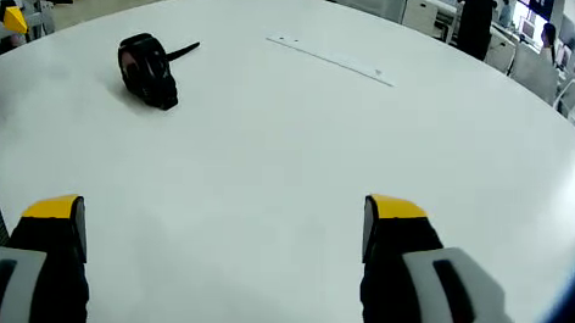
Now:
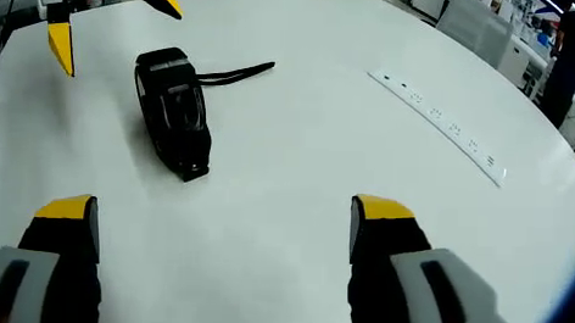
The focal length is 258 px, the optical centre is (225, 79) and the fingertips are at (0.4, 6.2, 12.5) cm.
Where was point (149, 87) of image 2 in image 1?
[136, 55]
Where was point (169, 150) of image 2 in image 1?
[153, 93]
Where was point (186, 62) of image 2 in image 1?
[154, 39]
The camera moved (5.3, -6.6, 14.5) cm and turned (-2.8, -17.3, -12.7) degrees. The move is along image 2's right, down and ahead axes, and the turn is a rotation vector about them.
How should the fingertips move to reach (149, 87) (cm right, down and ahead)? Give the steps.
Same point in image 1: (136, 55)
Lens distortion: small
Corrected for the turn = (136, 55) rotated by (2.8, 17.3, 12.7) degrees = (225, 34)
Disparity in x = 225 - 149 = 76 px
Pixels from centre = 225 - 225 = 0 px
Depth = (focal length * move right - pixels from centre * move ahead) / disparity = (258 * 5.3 - 0 * 14.5) / 76 = (1367.4 - 0) / 76 = 1367.4 / 76 = 18.0 cm
Right of the camera ~ -5.5 cm
Down from the camera ~ 0.5 cm
From the fingertips = (right, down, depth) - fingertips = (-5.5, 0.5, 18.0) - (0.4, 6.2, 12.5) = (-5.9, -5.7, 5.5) cm
Between the fingers? no
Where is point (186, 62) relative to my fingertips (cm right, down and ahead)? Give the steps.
Same point in image 1: (154, 39)
Lens distortion: small
Corrected for the turn = (154, 39) rotated by (2.8, 17.3, 12.7) degrees = (244, 22)
Disparity in x = 244 - 186 = 58 px
Pixels from centre = 244 - 225 = 19 px
Depth = (focal length * move right - pixels from centre * move ahead) / disparity = (258 * 5.3 - 19 * 14.5) / 58 = (1367.4 - 275.5) / 58 = 1091.9 / 58 = 18.8 cm
Right of the camera = (x - centre x) * depth / focal length = (186 - 225) * 18.8 / 258 = -2.8 cm
Down from the camera = (y - centre y) * depth / focal length = (62 - 79) * 18.8 / 258 = -1.2 cm
From the fingertips = (right, down, depth) - fingertips = (-2.8, -1.2, 18.8) - (0.4, 6.2, 12.5) = (-3.2, -7.4, 6.3) cm
Between the fingers? no
